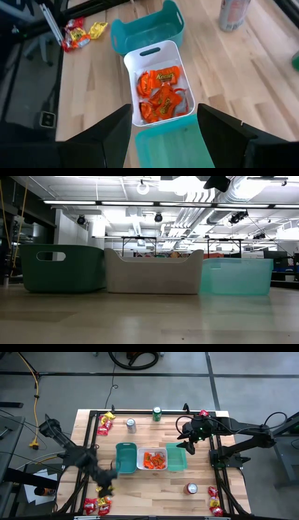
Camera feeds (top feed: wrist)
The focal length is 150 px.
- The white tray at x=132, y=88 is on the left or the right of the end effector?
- Should be left.
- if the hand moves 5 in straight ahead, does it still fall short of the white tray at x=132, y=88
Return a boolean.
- true
